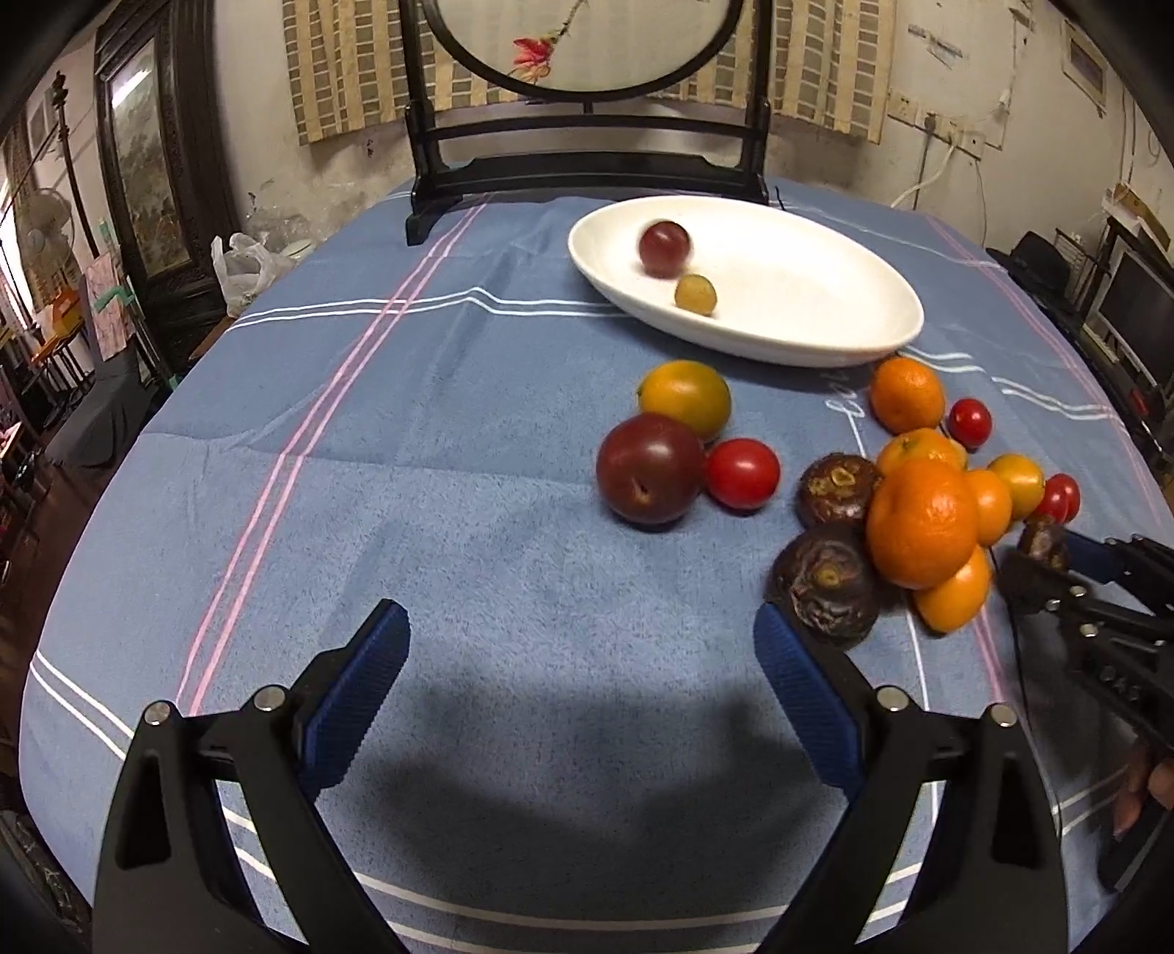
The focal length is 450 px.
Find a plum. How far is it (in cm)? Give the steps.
Position in the image: (650, 470)
Edges: (636, 524), (663, 416)
Size in the image = √((663 − 636)² + (524 − 416)²) = 111 px
Real size ≈ 4.0 cm
Depth = focal length × real size ÷ size in the image = 450 × 4.0 ÷ 111 = 16.2 cm
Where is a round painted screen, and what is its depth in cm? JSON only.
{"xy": [588, 162], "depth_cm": 37.7}
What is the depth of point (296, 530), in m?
0.173
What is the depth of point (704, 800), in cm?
10.9
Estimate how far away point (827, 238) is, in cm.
31.2
